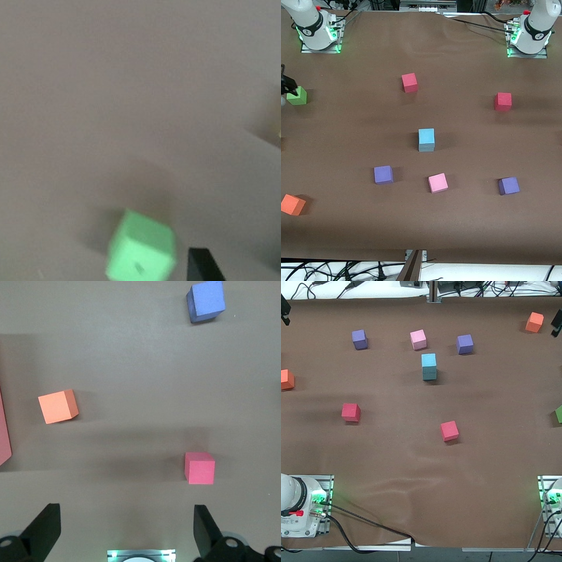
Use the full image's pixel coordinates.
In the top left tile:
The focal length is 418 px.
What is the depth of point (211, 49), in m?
0.460
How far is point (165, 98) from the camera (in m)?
0.481
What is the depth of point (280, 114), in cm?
47.2
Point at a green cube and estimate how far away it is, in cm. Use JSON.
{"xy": [139, 251], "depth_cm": 47.7}
